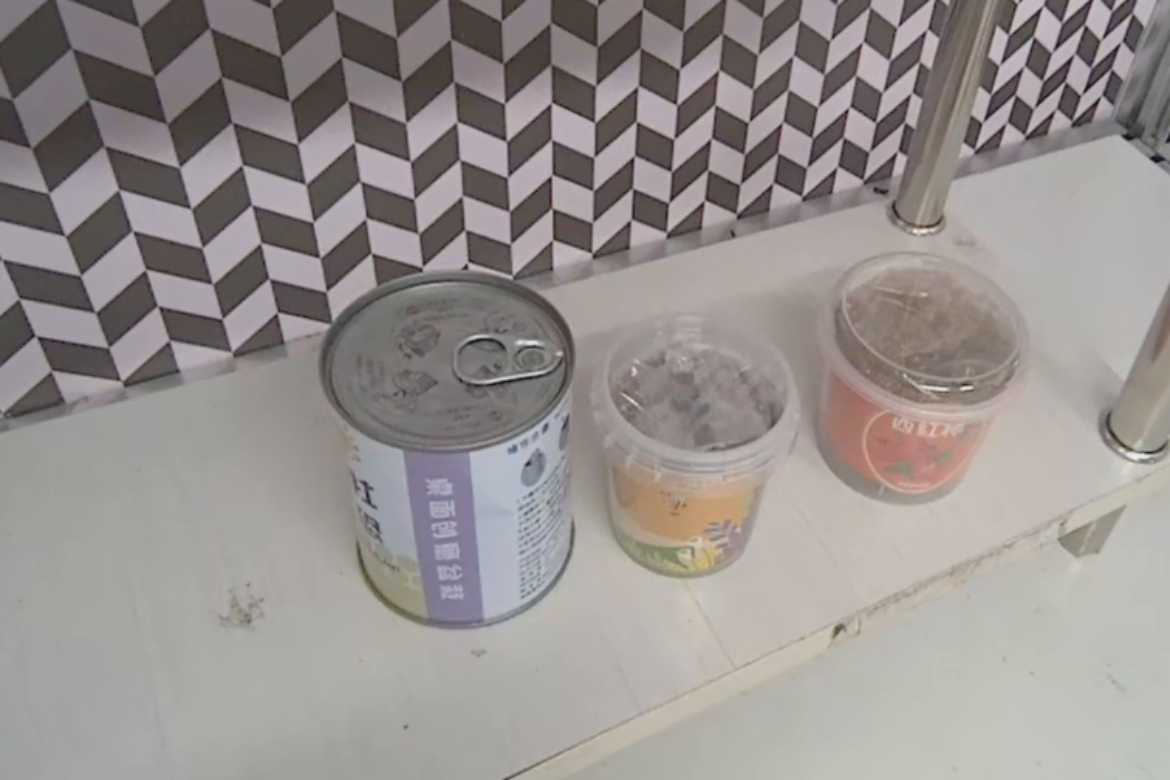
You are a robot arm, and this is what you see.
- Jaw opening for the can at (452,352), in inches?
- around 2.5 inches
